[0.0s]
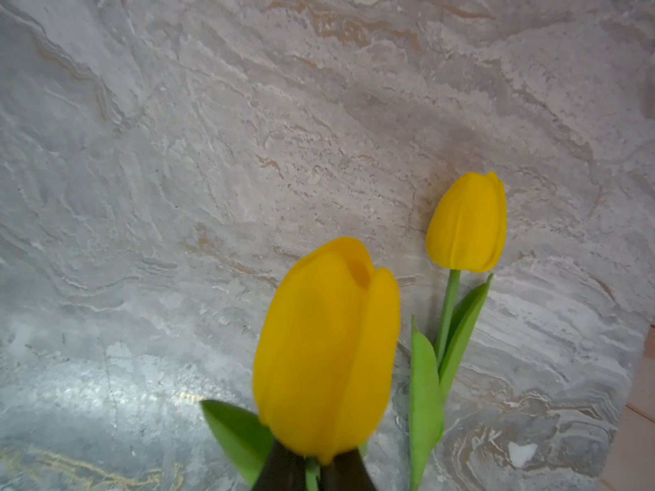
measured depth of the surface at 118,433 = 144 millimeters
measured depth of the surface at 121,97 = 119 millimeters
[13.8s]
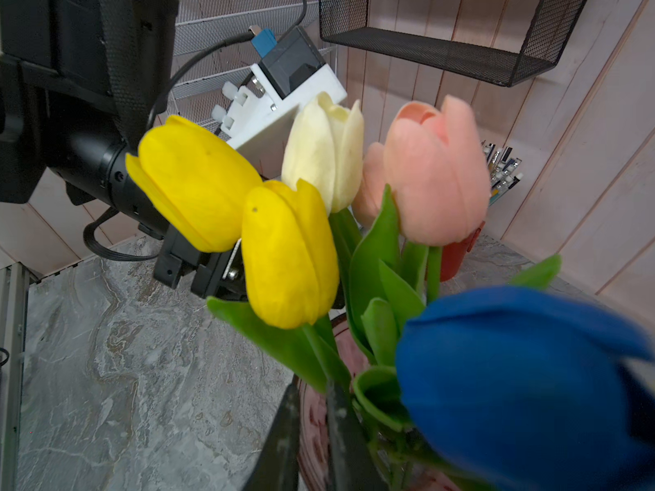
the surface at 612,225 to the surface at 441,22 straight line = 384 millimeters
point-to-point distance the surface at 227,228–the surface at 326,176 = 38 millimeters
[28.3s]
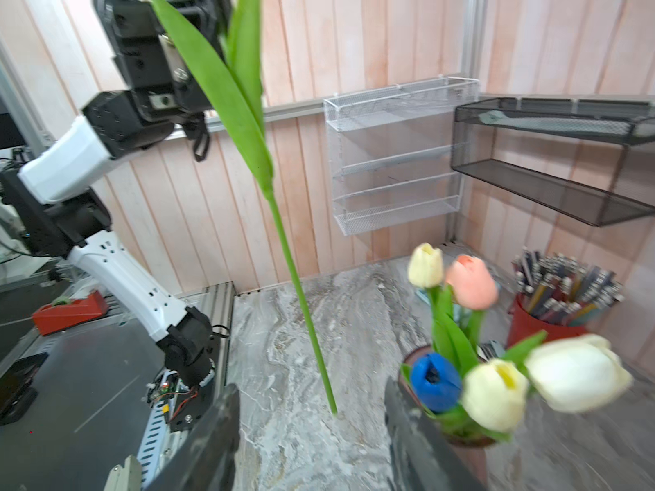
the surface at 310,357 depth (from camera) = 579 millimeters
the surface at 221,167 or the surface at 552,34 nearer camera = the surface at 552,34
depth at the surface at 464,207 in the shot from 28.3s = 858 millimeters
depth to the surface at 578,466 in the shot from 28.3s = 384 millimeters
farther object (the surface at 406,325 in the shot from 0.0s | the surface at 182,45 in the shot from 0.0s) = the surface at 406,325 in the shot from 0.0s
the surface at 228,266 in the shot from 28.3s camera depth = 832 millimeters
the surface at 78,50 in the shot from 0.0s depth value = 114 millimeters
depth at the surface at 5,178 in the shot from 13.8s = 134 millimeters
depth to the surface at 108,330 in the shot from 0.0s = 135 millimeters
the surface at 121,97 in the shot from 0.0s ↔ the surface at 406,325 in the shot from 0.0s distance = 179 millimeters
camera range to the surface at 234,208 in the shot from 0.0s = 135 millimeters
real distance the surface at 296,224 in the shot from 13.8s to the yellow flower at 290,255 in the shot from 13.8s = 9 millimeters
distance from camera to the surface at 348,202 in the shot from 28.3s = 761 millimeters
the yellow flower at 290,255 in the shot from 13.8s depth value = 80 millimeters
